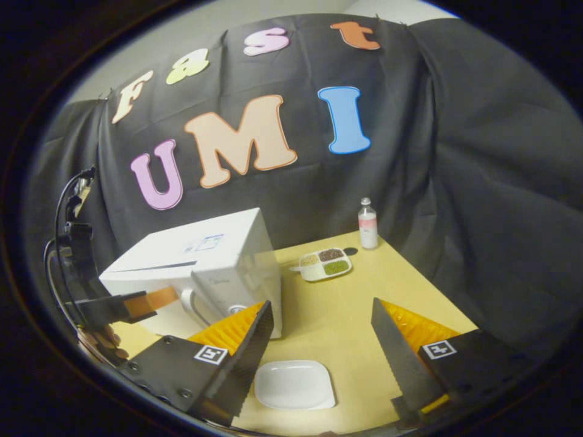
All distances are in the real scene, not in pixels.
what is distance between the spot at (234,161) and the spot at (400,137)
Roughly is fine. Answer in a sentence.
The spot at (234,161) and the spot at (400,137) sit about 62 centimetres from each other.
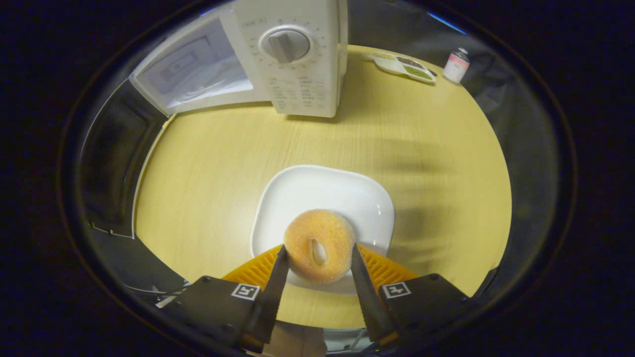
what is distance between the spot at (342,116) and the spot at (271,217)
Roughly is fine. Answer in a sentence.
The spot at (342,116) and the spot at (271,217) sit about 18 centimetres from each other.
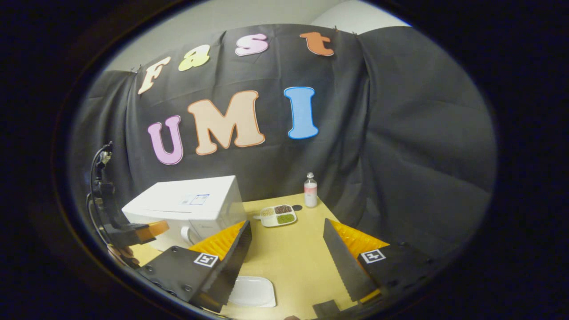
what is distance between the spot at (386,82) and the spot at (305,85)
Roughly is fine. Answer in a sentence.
The spot at (386,82) and the spot at (305,85) sit about 46 centimetres from each other.
